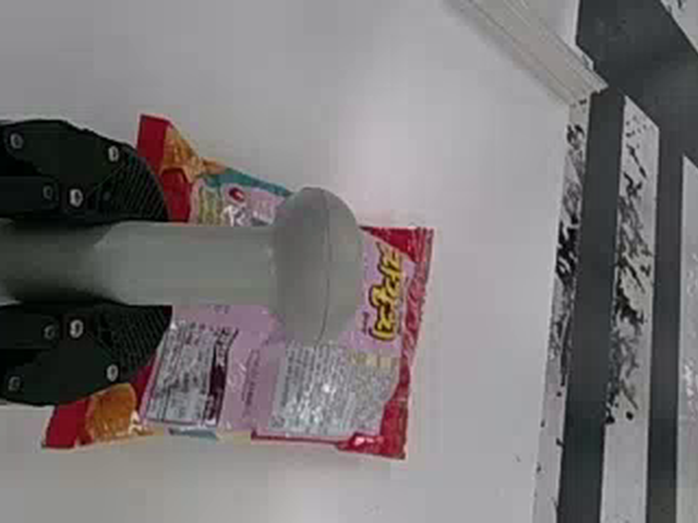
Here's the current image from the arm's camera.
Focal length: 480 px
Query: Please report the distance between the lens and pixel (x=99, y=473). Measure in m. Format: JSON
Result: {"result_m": 0.256}
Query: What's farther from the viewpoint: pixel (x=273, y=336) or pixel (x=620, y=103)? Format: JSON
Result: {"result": "pixel (x=620, y=103)"}
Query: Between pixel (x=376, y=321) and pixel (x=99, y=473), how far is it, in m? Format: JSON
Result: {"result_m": 0.190}
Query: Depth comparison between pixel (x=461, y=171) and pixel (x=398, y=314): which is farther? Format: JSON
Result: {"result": "pixel (x=461, y=171)"}
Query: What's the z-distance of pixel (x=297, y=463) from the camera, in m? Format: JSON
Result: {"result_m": 0.336}
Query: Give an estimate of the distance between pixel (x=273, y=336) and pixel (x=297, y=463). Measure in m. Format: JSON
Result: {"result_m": 0.116}
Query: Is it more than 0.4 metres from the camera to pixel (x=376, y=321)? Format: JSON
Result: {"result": false}
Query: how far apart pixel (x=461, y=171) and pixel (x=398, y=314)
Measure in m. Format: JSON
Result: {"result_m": 0.198}
